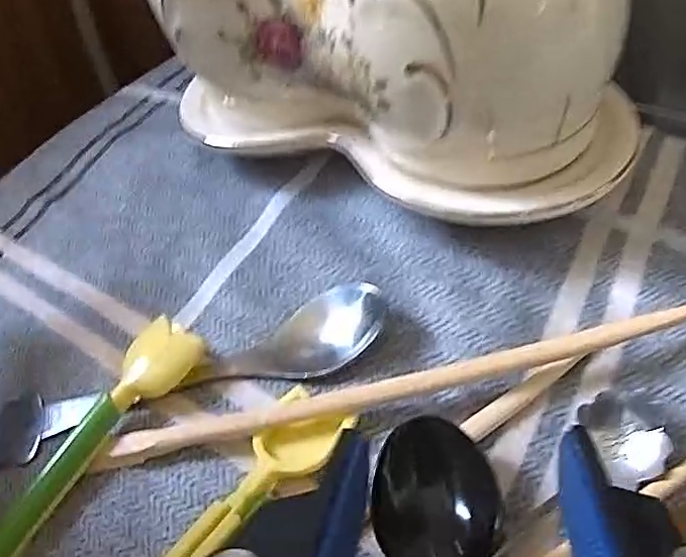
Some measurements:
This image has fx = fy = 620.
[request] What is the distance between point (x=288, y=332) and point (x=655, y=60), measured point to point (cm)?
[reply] 30.5 cm
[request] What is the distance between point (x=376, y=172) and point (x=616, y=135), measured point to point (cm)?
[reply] 8.0 cm
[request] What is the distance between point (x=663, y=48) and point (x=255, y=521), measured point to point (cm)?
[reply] 36.9 cm
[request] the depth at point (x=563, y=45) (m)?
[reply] 0.143 m
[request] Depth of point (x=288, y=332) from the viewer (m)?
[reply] 0.187 m
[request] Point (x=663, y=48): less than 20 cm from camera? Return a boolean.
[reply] false
